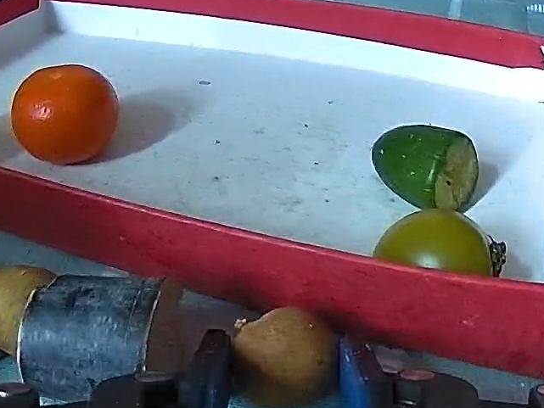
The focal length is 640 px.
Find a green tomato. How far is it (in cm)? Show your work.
Location: (432, 237)
Endpoints: (387, 230), (504, 250)
Size in the image = sqrt((504 - 387)**2 + (250 - 230)**2) = 119 px
Physical size ~ 3.5 cm
Distance = focal length * physical size / size in the image = 640 * 3.5 / 119 = 18.8 cm
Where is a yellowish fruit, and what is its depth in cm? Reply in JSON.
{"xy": [2, 294], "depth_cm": 15.9}
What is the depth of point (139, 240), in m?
0.185
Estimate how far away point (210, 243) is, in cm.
17.4
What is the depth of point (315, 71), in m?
0.327
